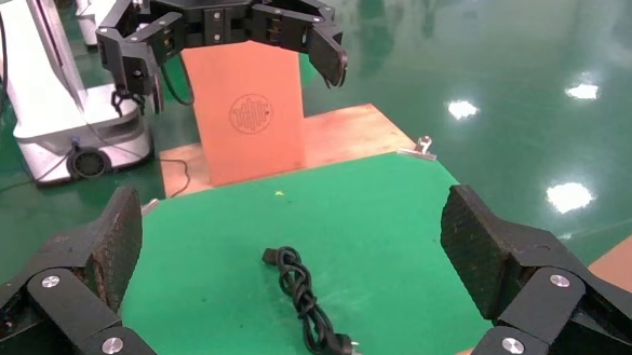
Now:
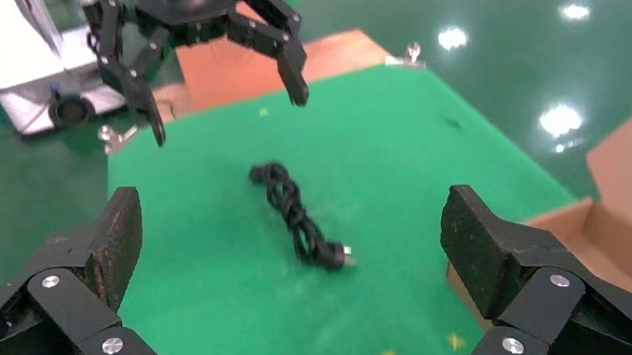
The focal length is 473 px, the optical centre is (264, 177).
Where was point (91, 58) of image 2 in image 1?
[113, 115]
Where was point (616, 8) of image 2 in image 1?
[621, 96]
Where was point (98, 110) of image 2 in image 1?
[115, 164]
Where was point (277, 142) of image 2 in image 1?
[291, 226]
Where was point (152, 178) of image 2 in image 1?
[165, 248]
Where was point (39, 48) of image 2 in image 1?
[64, 101]
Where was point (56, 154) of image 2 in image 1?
[70, 204]
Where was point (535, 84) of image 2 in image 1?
[542, 167]
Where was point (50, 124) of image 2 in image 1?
[66, 175]
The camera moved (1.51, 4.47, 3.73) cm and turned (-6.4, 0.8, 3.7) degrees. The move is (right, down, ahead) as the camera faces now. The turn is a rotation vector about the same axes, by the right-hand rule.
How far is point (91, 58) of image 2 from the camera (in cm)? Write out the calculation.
Same point in image 1: (113, 115)
Lens distortion: small
Corrected for the turn = (113, 115) rotated by (6.4, -0.8, -3.7) degrees = (97, 70)
Shift in y = 70 - 58 = 12 px
Pixels from centre = 70 - 177 = -107 px
Depth = (focal length × move down - pixels from centre × move ahead) / shift = (473 × 4.47 - (-107) × 3.73) / 12 = (2114.31 - (-399.11)) / 12 = 2513.42 / 12 = 209.5 cm
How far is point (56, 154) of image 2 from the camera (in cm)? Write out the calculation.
Same point in image 1: (70, 204)
Lens distortion: small
Corrected for the turn = (70, 204) rotated by (6.4, -0.8, -3.7) degrees = (63, 164)
Shift in y = 164 - 154 = 10 px
Pixels from centre = 164 - 177 = -13 px
Depth = (focal length × move down - pixels from centre × move ahead) / shift = (473 × 4.47 - (-13) × 3.73) / 10 = (2114.31 - (-48.49)) / 10 = 2162.8 / 10 = 216.3 cm
